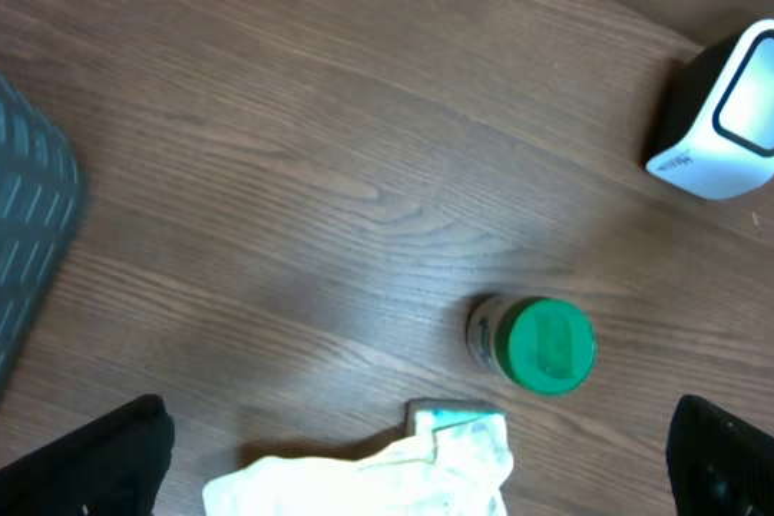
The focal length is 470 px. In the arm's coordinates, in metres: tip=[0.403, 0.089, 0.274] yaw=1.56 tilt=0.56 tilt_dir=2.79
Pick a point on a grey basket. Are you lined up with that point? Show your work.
Grey basket: pixel (10, 178)
Spot straight below the gripper: (324, 326)
Gap right in the image ≈ -0.159 m
Gap up in the image ≈ 0.079 m
Image right, in the arm's axes = (cos(yaw), sin(yaw)) = (cos(1.56), sin(1.56)) = (0.011, 1.000)
Image up, in the arm's axes = (-sin(yaw), cos(yaw)) = (-1.000, 0.011)
Move = gap right × image right + gap up × image up = -0.159 × (0.011, 1.000) + 0.079 × (-1.000, 0.011) = (-0.081, -0.158) m
Target = tip + move = (0.403, 0.089) + (-0.081, -0.158) = (0.322, -0.069) m
Length of the move = √((-0.081)² + (-0.158)²) = 0.178 m
Lined up (within 0.02 m)? 0.178 ≥ 0.02, so no
